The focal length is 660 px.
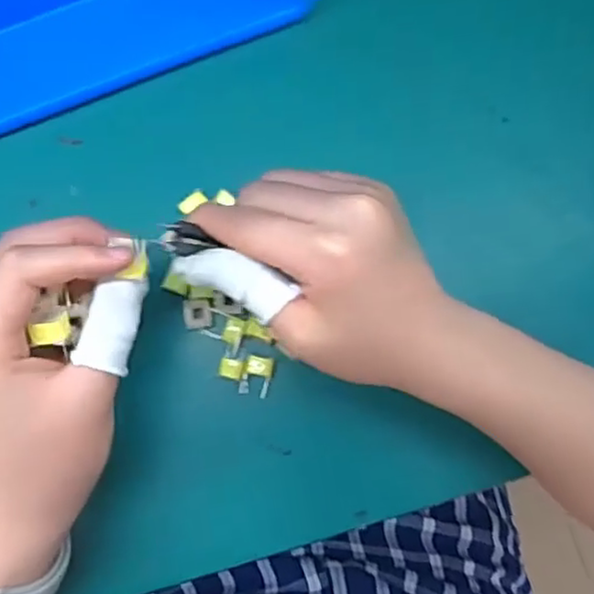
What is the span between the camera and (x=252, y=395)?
0.367 m

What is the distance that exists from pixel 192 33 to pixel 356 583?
1.181 feet

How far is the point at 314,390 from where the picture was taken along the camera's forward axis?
0.367 m

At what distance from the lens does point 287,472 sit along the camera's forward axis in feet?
1.217

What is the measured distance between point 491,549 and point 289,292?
349 mm

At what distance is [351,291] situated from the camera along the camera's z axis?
26.2cm

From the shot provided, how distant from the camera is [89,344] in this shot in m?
0.274

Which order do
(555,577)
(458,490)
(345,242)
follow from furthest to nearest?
1. (555,577)
2. (458,490)
3. (345,242)

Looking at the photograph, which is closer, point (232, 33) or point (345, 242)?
point (345, 242)

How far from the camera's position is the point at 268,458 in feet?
1.215

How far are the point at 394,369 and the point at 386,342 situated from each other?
18 mm

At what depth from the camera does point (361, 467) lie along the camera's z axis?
36.7cm

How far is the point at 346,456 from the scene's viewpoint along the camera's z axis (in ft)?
1.206

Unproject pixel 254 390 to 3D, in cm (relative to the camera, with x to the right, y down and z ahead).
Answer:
(-2.4, 5.0, 36.6)

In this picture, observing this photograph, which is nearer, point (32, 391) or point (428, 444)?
point (32, 391)

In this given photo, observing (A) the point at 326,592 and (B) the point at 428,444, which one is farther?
(A) the point at 326,592

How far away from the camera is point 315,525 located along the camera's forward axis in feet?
1.219

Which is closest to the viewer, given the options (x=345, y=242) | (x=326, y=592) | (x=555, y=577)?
(x=345, y=242)

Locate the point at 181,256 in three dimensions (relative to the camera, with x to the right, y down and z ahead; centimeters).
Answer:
(-4.9, -1.8, 27.8)

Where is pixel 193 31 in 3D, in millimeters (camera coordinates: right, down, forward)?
(-60, -156, 376)

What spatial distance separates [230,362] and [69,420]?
10.6cm

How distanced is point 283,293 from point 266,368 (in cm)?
9.5

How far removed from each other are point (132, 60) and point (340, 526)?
11.42 inches
